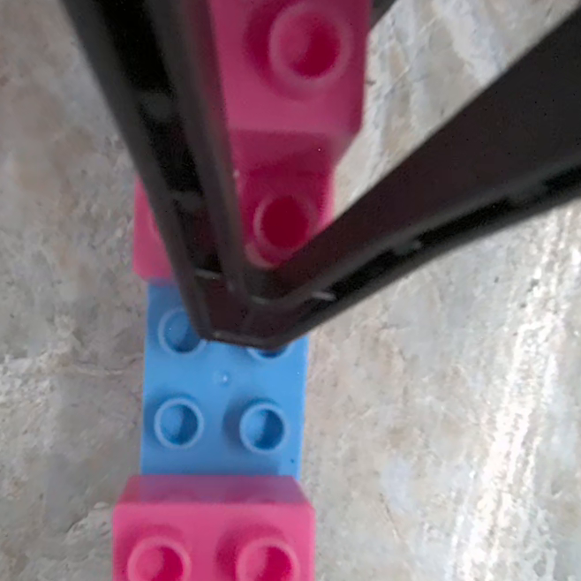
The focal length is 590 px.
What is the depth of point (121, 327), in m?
0.153
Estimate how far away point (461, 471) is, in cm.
15.3
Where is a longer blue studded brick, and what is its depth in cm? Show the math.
Position in the image: (222, 396)
Edge pixels: (144, 378), (304, 385)
Span in the image = √((304 - 144)² + (385 - 378)²) = 160 px
True span ≈ 3.0 cm
Distance = focal length × true span / span in the image = 590 × 3.0 / 160 = 11.1 cm
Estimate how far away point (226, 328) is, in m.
0.090
